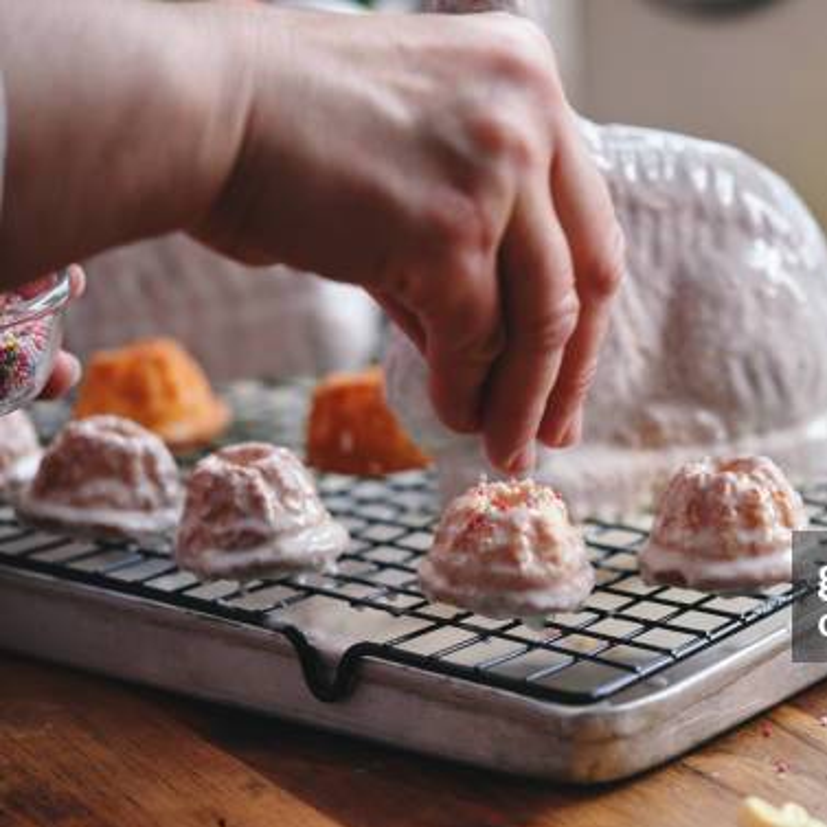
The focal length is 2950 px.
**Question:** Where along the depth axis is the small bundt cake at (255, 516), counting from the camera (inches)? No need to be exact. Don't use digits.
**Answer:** thirty-one inches

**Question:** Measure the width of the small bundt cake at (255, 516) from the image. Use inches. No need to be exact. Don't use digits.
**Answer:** two inches

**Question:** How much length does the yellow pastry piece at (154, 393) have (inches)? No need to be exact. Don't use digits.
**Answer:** two inches

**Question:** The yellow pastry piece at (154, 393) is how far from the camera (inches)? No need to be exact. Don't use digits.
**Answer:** thirty-seven inches

